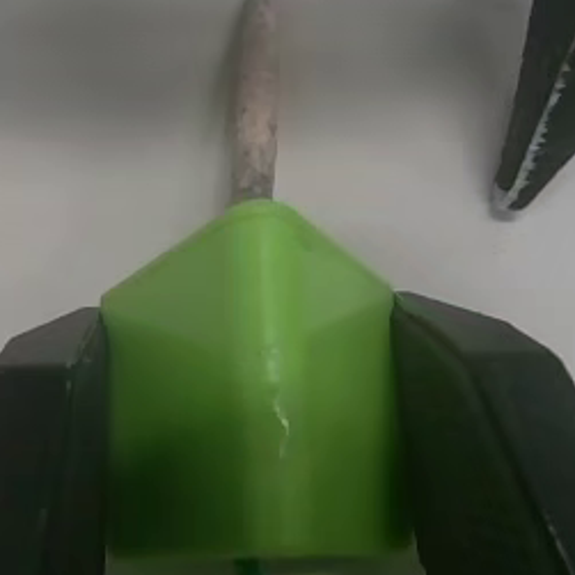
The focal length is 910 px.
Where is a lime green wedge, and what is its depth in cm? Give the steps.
Position in the image: (248, 383)
Edges: (247, 202), (261, 560)
Size in the image = √((261 − 247)² + (560 − 202)²) = 358 px
Real size ≈ 3.2 cm
Distance from the camera = focal length × real size / size in the image = 910 × 3.2 / 358 = 8.1 cm
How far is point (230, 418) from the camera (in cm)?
8.0
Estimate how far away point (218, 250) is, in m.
0.086
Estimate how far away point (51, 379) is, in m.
0.075
